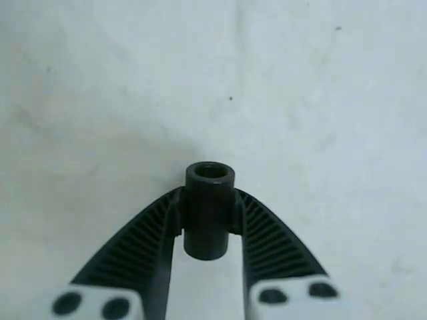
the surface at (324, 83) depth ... 15.4 cm
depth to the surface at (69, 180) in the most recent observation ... 15.8 cm
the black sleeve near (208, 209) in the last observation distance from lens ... 12.2 cm
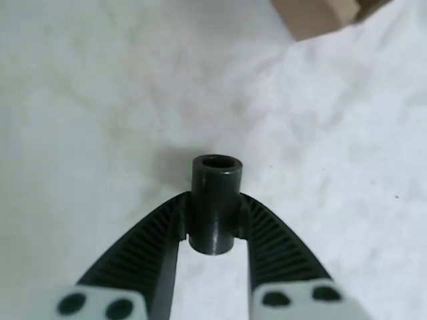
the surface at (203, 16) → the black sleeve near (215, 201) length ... 6.8 cm
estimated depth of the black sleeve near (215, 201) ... 10.9 cm
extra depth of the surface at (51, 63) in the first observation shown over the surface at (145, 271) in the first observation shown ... 5.4 cm
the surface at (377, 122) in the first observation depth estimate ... 16.2 cm
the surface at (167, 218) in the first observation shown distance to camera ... 11.2 cm
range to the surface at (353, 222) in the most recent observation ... 13.9 cm
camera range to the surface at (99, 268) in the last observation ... 8.5 cm
